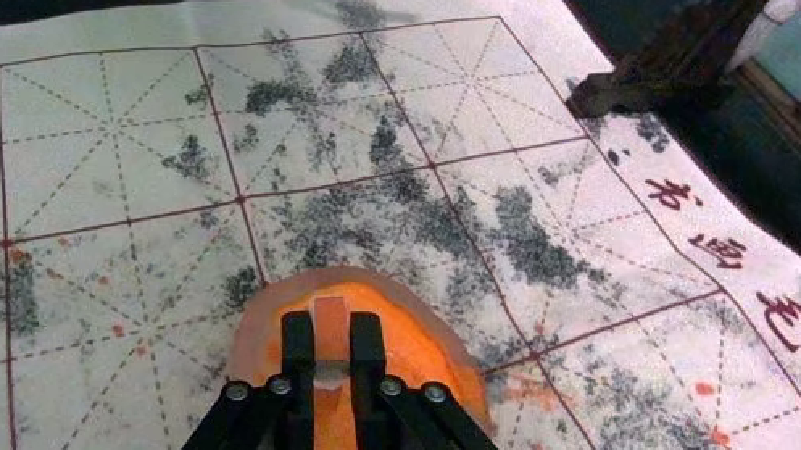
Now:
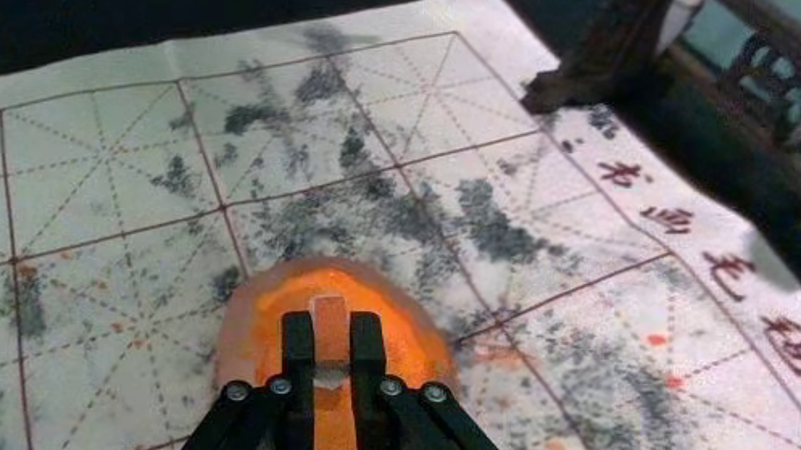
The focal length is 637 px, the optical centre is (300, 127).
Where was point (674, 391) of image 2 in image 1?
[721, 448]
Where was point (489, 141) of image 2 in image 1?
[530, 144]
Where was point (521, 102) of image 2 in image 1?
[566, 103]
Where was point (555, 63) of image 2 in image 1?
[607, 64]
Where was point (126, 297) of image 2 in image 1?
[129, 295]
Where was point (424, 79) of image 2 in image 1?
[464, 68]
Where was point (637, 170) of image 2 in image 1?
[687, 191]
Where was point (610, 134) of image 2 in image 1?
[659, 147]
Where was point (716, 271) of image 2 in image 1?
[769, 315]
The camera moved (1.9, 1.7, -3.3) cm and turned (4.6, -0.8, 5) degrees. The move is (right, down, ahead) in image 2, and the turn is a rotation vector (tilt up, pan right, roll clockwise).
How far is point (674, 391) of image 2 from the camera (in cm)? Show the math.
Match in image 1: (721, 448)
Lens distortion: small
Without the rotation = (721, 448) rotated by (-4.6, 0.8, -5) degrees = (783, 477)
Shift in x = 783 - 674 = 109 px
Pixels from centre = 783 - 300 = 483 px
Depth = (focal length * move right - pixels from centre * move ahead) / shift = (637 * 1.9 - 483 * (-3.3)) / 109 = (1210.3 - (-1593.9)) / 109 = 2804.2 / 109 = 25.7 cm
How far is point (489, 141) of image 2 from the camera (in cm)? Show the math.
Match in image 1: (530, 144)
Lens distortion: small
Without the rotation = (530, 144) rotated by (-4.6, 0.8, -5) degrees = (544, 175)
Shift in x = 544 - 489 = 55 px
Pixels from centre = 544 - 300 = 244 px
Depth = (focal length * move right - pixels from centre * move ahead) / shift = (637 * 1.9 - 244 * (-3.3)) / 55 = (1210.3 - (-805.2)) / 55 = 2015.5 / 55 = 36.6 cm
